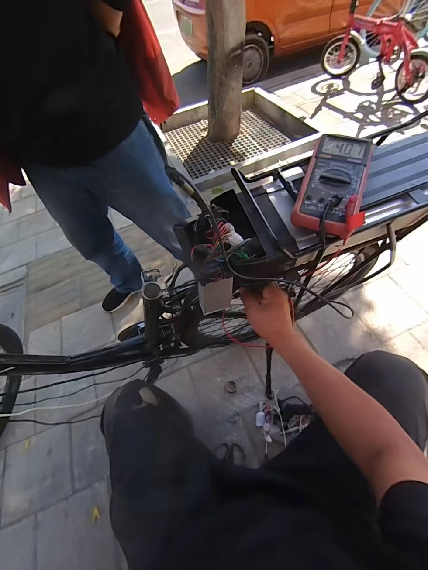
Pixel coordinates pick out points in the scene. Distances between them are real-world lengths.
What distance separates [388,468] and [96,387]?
37.22 inches

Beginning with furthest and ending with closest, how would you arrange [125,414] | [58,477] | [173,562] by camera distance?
1. [58,477]
2. [125,414]
3. [173,562]

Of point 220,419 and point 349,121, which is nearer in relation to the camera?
point 220,419

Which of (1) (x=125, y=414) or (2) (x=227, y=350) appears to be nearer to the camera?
(1) (x=125, y=414)

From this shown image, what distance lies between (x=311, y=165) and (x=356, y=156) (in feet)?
0.230

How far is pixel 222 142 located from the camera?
2098 mm

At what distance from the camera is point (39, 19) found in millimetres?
451

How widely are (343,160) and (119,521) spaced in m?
0.695

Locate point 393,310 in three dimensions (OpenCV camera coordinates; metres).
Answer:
(0.732, 0.102, 1.056)

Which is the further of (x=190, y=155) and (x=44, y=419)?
(x=190, y=155)

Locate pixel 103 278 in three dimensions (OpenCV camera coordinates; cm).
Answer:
(-53.7, -3.1, 126.3)

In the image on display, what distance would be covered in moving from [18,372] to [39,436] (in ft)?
1.864

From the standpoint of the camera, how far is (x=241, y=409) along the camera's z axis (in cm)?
91.6

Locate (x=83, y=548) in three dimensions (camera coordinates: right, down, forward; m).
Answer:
(-0.389, 0.783, 0.770)

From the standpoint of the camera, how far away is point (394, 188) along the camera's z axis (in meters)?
0.419

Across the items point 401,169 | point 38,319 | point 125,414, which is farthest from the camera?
point 38,319

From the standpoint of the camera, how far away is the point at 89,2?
473mm

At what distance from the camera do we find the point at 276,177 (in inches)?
17.57

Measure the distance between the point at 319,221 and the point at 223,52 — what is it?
2146 millimetres

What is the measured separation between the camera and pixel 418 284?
123.7 cm

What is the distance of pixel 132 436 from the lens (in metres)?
0.486

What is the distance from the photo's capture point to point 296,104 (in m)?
2.321

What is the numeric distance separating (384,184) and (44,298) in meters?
1.371
